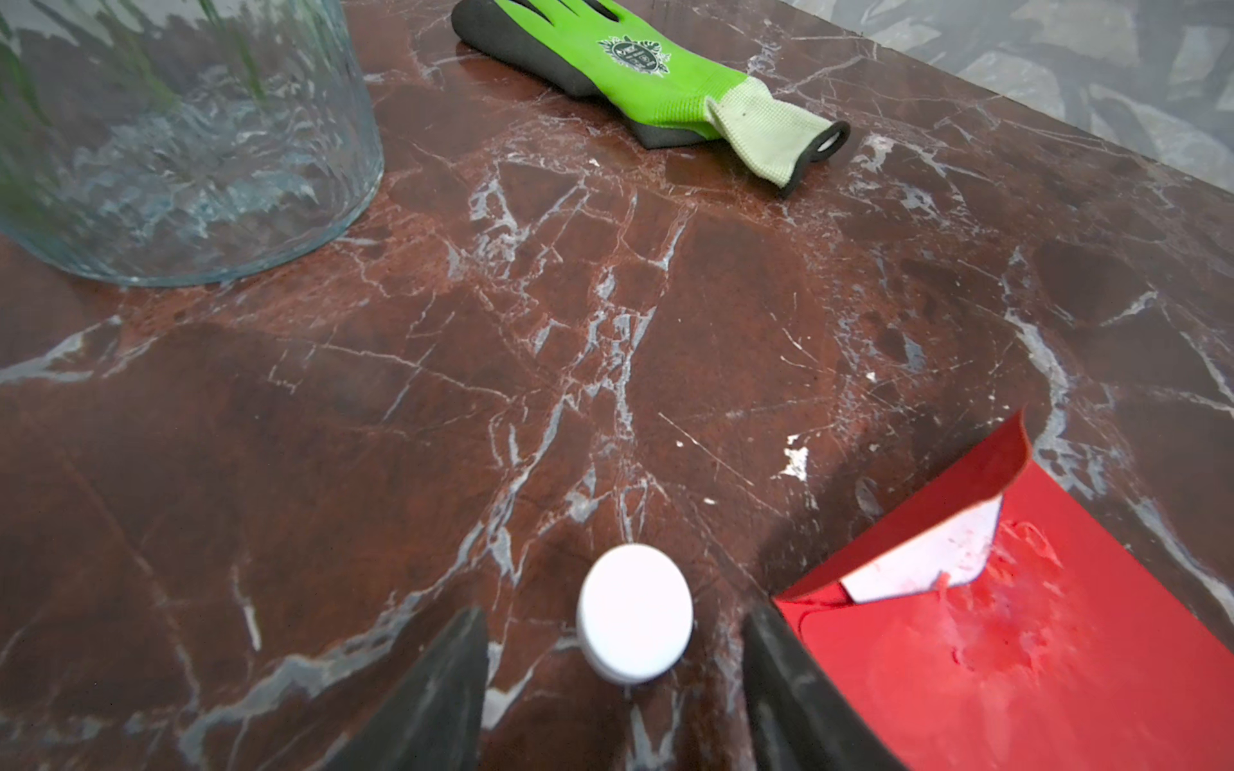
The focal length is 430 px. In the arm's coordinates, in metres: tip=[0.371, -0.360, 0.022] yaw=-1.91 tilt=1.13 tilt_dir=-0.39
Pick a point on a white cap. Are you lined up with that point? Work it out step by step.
White cap: pixel (635, 621)
Going straight down, the gripper lands at: (614, 628)
Offset right in the picture ~ 0.003 m
Offset up in the picture ~ 0.000 m
Picture right, in the arm's axes = (cos(yaw), sin(yaw)) = (cos(-1.91), sin(-1.91)) = (-0.333, -0.943)
Picture up, in the arm's axes = (-sin(yaw), cos(yaw)) = (0.943, -0.333)
Move = offset right * picture right + offset up * picture up = 0.003 * (-0.333, -0.943) + 0.000 * (0.943, -0.333) = (-0.001, -0.003) m
Goal = tip + move = (0.371, -0.360) + (-0.001, -0.003) = (0.370, -0.363) m
Length of the move = sqrt((-0.001)**2 + (-0.003)**2) = 0.003 m
Lined up (within 0.02 m)? 0.003 < 0.02, so yes
